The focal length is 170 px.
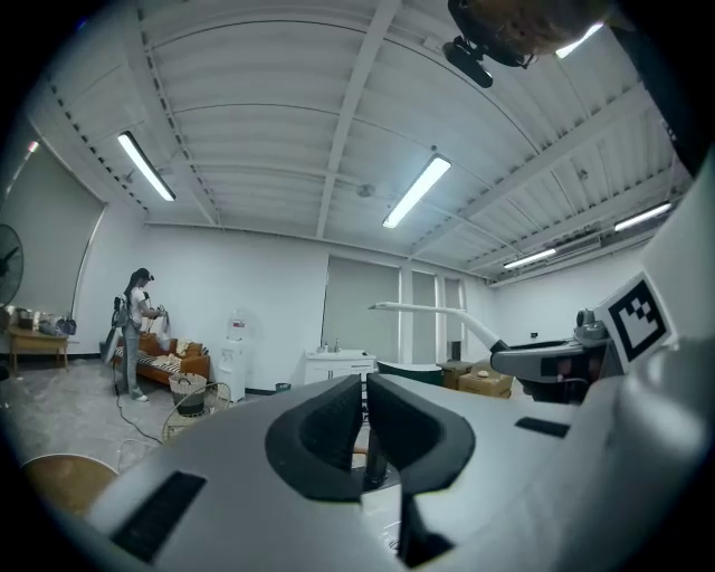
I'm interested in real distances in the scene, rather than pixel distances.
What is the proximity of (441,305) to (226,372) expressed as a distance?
4.170m

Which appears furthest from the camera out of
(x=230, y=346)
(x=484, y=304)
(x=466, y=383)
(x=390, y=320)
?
(x=484, y=304)

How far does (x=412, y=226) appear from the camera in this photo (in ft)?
8.682

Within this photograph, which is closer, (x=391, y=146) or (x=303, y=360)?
(x=391, y=146)

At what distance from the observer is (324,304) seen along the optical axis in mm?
2886

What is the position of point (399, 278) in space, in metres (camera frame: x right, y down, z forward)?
(0.841, -0.188, 3.501)

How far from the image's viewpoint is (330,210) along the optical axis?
2382 millimetres

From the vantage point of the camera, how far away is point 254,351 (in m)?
2.278

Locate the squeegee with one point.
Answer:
(430, 308)

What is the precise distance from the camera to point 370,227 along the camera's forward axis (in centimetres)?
277.6

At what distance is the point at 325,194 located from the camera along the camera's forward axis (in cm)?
182.5

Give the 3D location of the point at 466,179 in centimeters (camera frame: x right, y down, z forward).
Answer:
(125.2, -127.5, 157.9)

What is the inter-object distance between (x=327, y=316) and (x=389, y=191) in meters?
2.145

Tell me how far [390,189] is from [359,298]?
6.507 ft

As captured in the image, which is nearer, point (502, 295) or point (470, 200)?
point (470, 200)

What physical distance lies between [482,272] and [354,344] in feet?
12.515

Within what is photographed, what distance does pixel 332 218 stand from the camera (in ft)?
8.458

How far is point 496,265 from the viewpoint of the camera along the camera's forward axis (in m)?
3.617
